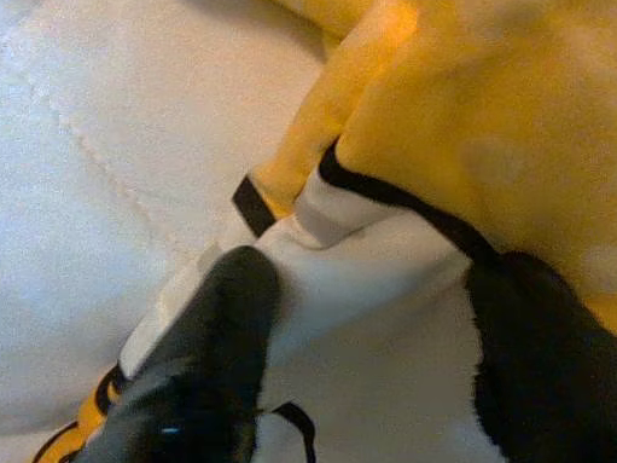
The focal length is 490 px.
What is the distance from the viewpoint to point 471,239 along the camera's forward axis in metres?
0.089

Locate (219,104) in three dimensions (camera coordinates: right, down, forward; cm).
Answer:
(-2.1, -3.0, 11.9)

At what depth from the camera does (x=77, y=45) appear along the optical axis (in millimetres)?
111

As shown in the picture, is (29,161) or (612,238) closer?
(612,238)

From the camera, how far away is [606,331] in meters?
0.072

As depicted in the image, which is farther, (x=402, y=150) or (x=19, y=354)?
(x=19, y=354)

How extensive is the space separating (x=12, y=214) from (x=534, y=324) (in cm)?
11.2

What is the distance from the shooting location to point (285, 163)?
0.331 ft

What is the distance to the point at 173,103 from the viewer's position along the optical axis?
11.7 cm

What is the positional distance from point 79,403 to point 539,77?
0.142m

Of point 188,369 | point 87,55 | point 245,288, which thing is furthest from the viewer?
point 87,55

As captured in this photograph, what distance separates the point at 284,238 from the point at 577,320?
0.181 feet

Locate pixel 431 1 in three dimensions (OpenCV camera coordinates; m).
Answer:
(0.019, -0.034, 0.073)

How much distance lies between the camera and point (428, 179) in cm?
8.0

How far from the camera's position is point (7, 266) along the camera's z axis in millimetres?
117

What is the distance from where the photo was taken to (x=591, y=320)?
74mm

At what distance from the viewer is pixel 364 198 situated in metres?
0.086

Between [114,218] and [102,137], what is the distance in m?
0.019

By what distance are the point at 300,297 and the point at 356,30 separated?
53 millimetres

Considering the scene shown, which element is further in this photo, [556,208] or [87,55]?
[87,55]

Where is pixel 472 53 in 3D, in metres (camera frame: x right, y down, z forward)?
(0.024, -0.026, 0.070)

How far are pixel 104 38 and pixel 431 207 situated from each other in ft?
0.267

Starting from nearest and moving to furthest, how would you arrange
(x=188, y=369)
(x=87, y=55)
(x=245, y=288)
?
(x=188, y=369), (x=245, y=288), (x=87, y=55)
